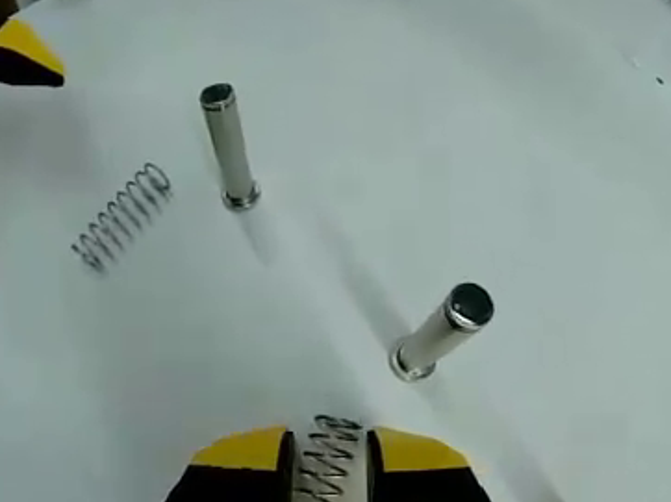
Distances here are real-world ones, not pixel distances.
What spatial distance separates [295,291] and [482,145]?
12.4 centimetres

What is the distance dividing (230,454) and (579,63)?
0.351m

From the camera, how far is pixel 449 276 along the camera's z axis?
15.2cm

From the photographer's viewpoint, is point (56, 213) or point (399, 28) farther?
point (399, 28)

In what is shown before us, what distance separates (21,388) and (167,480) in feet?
0.250

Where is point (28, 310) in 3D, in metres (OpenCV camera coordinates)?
(-0.134, 0.025, 0.132)

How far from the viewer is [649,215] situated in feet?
0.586

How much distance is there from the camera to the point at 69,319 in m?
0.133

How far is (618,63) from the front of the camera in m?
0.269

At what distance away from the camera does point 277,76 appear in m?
0.207

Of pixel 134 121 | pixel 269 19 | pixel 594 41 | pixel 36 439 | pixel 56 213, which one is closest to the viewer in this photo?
pixel 36 439

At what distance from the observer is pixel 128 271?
0.475 feet

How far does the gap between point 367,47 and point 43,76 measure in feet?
0.621

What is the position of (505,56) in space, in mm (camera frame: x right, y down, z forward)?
(123, -140, 239)

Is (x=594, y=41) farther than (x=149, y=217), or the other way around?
(x=594, y=41)

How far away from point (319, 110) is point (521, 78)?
14.6 centimetres

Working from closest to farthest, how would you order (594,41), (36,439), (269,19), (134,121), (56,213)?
(36,439)
(56,213)
(134,121)
(269,19)
(594,41)

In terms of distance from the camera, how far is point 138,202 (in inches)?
6.35

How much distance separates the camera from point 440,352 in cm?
10.3

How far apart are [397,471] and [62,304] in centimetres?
14.4

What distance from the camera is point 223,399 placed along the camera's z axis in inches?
4.89

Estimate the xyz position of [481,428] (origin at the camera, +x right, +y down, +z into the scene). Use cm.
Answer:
(5.3, 6.3, 12.3)

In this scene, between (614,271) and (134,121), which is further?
(134,121)
